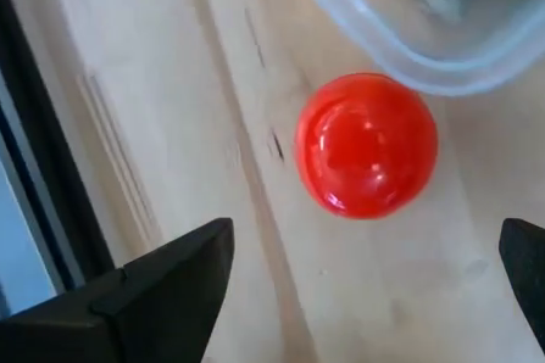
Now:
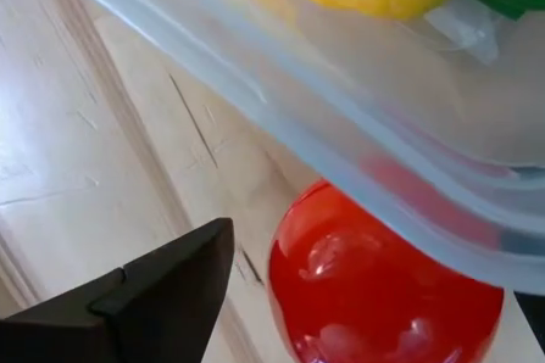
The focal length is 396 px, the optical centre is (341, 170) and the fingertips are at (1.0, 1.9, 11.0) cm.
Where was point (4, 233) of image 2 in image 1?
[106, 98]
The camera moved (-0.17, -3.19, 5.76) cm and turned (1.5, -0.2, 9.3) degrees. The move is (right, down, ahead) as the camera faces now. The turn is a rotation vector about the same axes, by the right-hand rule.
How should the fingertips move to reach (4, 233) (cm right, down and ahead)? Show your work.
Same point in image 1: (106, 98)
Lens distortion: small
Corrected for the turn = (106, 98) rotated by (-1.5, 0.2, -9.3) degrees = (101, 147)
Shift in x = 101 - 4 = 97 px
Pixels from centre = 101 - 341 = -240 px
Depth = (focal length × move right - pixels from centre × move ahead) / shift = (396 × (-0.17) - (-240) × 5.76) / 97 = (-67.32 - (-1382.4)) / 97 = 1315.08 / 97 = 13.6 cm
Right of the camera = (x - centre x) × depth / focal length = (4 - 341) × 13.6 / 396 = -11.6 cm
Down from the camera = (y - centre y) × depth / focal length = (233 - 170) × 13.6 / 396 = 2.2 cm
From the fingertips = (right, down, depth) - fingertips = (-11.6, 2.2, 13.6) - (1.0, 1.9, 11.0) = (-12.6, 0.3, 2.6) cm
Between the fingers? no
